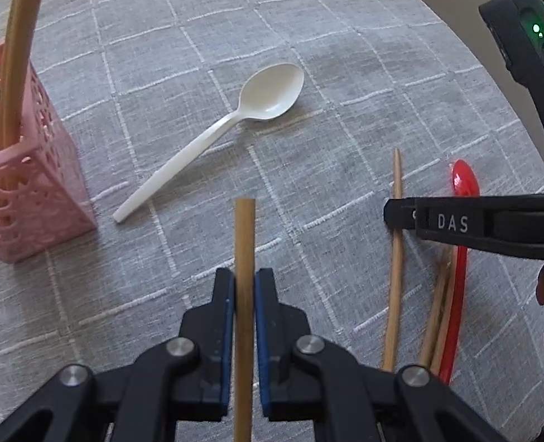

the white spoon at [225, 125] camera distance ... 8.2 inches
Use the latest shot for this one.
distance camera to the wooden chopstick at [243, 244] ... 4.4 inches
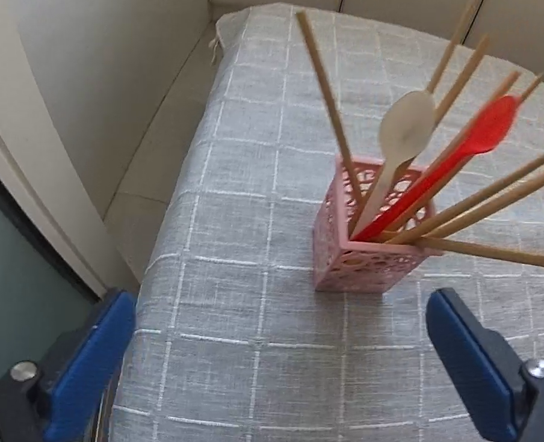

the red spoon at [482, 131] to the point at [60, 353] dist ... 9.3 inches
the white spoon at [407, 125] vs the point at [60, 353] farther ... The white spoon at [407, 125]
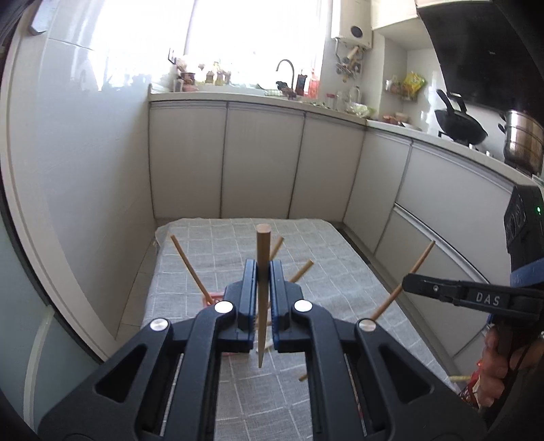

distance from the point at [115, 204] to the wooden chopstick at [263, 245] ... 28.9 inches
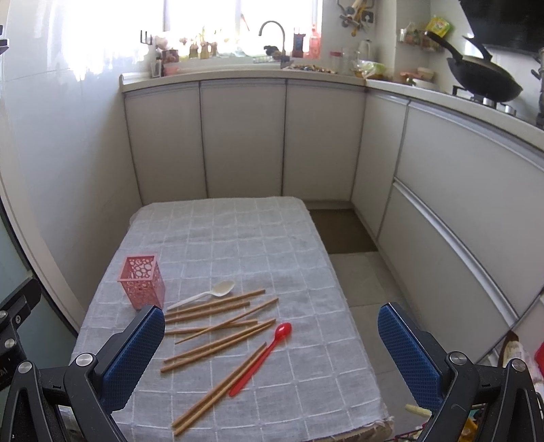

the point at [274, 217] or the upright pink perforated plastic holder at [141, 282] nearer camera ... The upright pink perforated plastic holder at [141, 282]
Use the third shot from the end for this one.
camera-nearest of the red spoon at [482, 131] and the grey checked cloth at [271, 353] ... The red spoon
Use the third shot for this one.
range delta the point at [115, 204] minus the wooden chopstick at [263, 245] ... 20.4 inches
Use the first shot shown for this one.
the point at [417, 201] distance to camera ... 7.1 inches
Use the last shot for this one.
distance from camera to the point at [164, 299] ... 20.0 inches
